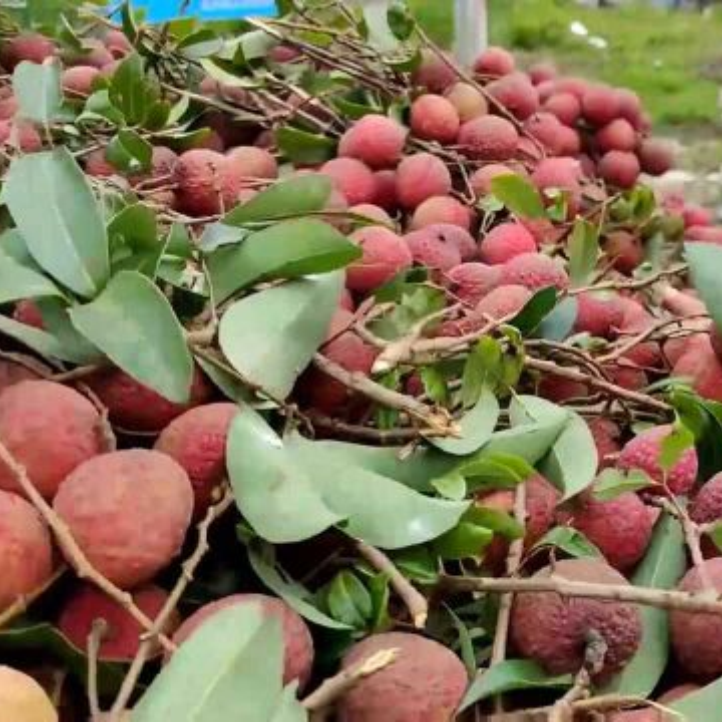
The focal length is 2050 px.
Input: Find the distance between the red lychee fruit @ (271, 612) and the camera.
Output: 50.5 cm
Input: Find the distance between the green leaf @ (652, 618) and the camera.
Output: 55.7 cm
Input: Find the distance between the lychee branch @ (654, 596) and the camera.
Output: 52.6 cm
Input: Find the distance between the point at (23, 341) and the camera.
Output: 57.1 cm
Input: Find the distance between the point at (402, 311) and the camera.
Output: 64.2 cm
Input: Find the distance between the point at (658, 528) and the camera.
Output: 59.1 cm
